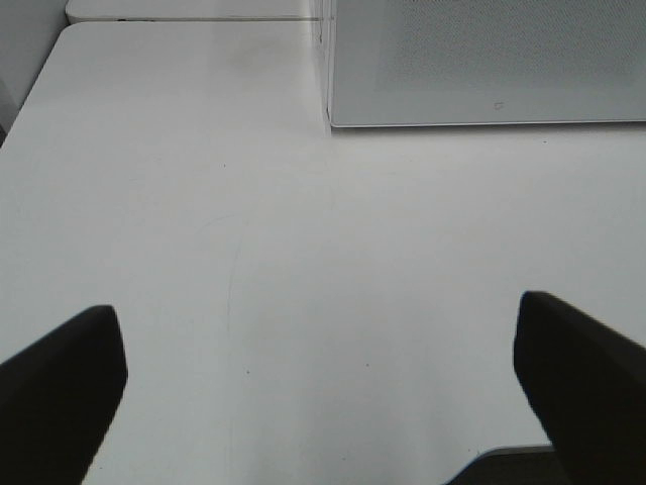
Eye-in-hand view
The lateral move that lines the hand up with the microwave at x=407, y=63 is 3.5 inches to the right.
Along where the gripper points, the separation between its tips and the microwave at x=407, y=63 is 15.9 inches.
